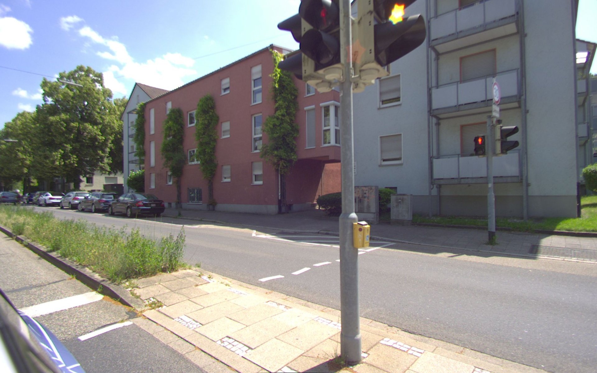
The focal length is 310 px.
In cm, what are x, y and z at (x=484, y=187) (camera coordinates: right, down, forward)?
(763, 9, 1237)

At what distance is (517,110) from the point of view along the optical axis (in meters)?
11.7

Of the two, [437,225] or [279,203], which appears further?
[279,203]

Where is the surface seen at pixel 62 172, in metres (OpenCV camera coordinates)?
(-26.46, -1.41, 35.42)

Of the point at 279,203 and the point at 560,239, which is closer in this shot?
the point at 560,239

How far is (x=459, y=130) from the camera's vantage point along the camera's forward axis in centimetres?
1298

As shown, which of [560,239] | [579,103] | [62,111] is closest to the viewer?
[560,239]

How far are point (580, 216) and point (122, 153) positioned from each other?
161 feet

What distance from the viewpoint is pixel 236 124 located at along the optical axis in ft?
63.1

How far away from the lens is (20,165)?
44027 millimetres

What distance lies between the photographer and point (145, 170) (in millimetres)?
27756

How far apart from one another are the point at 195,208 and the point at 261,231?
1162cm

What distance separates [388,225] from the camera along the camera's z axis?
12.4m

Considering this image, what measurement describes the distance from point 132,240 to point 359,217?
335 inches

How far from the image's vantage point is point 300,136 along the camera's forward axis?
17060 mm

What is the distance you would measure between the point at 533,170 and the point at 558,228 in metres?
2.88

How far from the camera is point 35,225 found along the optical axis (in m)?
10.5

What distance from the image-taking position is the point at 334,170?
70.2 feet

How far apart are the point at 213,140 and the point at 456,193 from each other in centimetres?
1472

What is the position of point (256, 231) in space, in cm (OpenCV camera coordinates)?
(-148, 175, 1224)

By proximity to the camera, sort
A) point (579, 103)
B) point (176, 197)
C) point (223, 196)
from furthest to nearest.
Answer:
point (176, 197)
point (223, 196)
point (579, 103)

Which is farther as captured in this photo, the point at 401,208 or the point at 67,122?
the point at 67,122

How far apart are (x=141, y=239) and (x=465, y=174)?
38.2 ft
